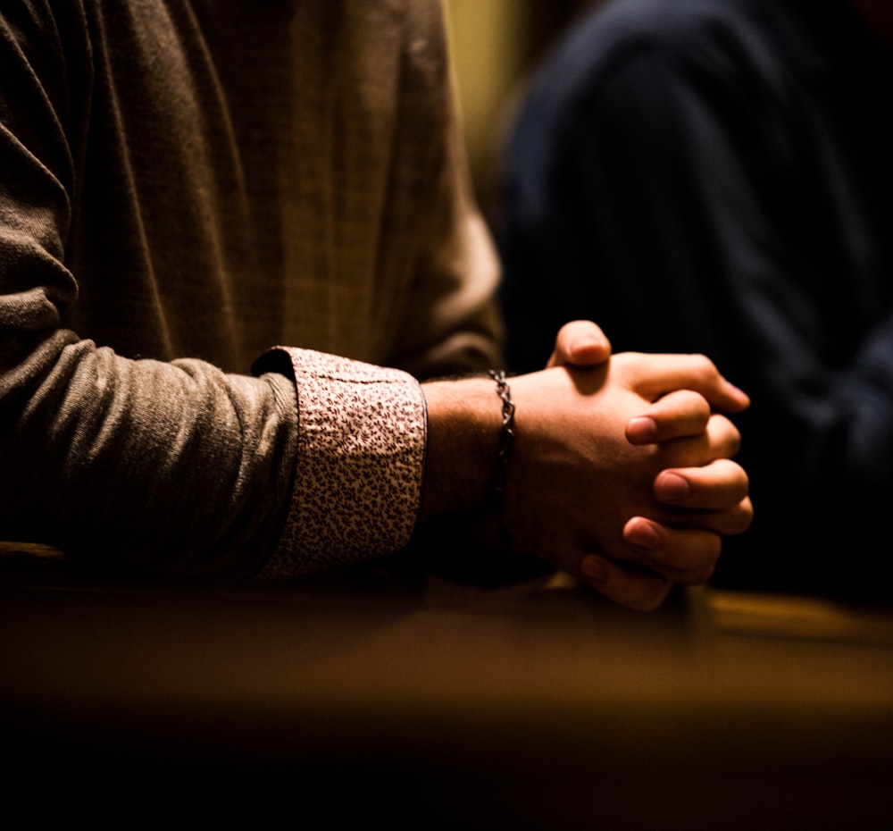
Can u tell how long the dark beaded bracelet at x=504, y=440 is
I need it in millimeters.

65 millimeters, roughly.

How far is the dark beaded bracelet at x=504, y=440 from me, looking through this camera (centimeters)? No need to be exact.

Approximately 72 centimeters.

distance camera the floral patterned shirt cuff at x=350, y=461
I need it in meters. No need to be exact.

Roughly 0.68 meters from the viewpoint.

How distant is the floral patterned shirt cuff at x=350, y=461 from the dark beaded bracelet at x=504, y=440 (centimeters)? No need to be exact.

~8 centimeters

